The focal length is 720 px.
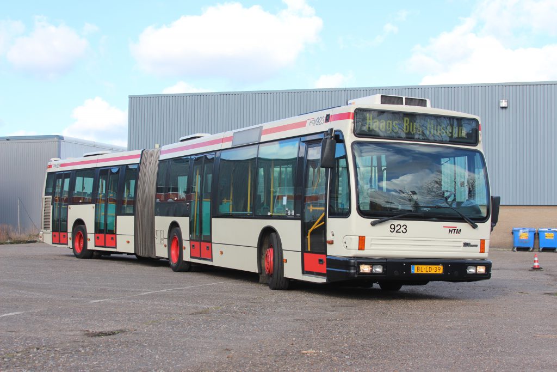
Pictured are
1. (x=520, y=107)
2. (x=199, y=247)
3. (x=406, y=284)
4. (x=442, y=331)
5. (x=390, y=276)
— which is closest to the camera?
(x=442, y=331)

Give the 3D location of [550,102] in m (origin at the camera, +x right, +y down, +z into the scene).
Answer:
(13.00, -3.98, 34.44)

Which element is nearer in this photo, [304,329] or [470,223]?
[304,329]

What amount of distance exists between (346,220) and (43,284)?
6211 mm

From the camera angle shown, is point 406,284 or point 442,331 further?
point 406,284

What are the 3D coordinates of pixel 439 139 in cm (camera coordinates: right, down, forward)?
(252, -72, 1128)

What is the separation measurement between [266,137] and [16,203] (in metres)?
33.5

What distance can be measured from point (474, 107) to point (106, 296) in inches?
1067

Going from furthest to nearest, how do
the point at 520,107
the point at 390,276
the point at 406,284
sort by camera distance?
the point at 520,107 > the point at 406,284 > the point at 390,276

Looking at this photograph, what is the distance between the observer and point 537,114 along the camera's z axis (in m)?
34.5

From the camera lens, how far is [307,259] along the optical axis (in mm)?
11609

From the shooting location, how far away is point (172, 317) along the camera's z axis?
9102 mm

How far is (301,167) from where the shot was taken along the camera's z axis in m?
12.0

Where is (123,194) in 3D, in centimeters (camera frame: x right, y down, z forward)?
(-435, 23, 2017)

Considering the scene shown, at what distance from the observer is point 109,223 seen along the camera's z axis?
68.0ft

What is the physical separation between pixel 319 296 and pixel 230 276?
4.24 m

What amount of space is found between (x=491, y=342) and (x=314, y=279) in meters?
4.27

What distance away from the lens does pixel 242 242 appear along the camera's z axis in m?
13.9

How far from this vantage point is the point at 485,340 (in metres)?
7.59

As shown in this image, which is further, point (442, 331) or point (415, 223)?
point (415, 223)

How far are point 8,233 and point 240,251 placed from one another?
88.5 feet

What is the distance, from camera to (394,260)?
10578mm

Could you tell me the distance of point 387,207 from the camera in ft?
34.9
